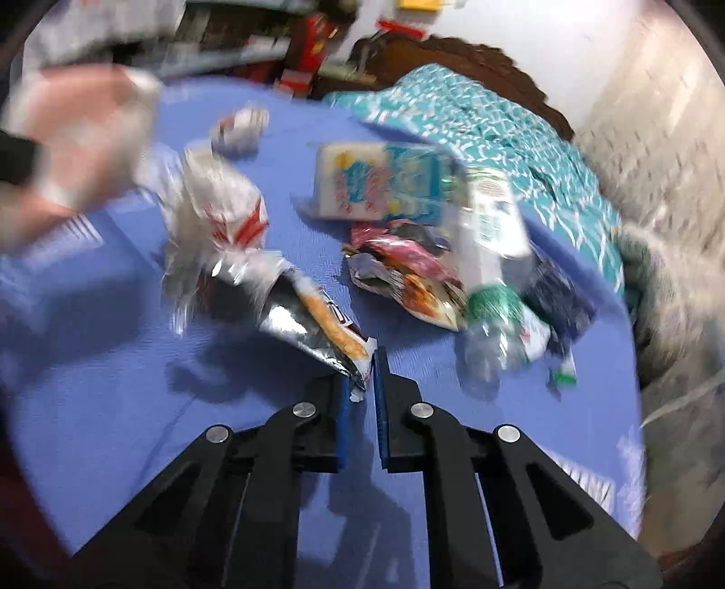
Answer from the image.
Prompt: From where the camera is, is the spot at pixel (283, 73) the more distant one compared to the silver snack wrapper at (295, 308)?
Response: Yep

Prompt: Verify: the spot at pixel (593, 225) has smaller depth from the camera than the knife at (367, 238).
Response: I'd need a view that shows the knife, and this one doesn't.

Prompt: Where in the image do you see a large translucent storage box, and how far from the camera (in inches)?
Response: I can't spot any large translucent storage box.

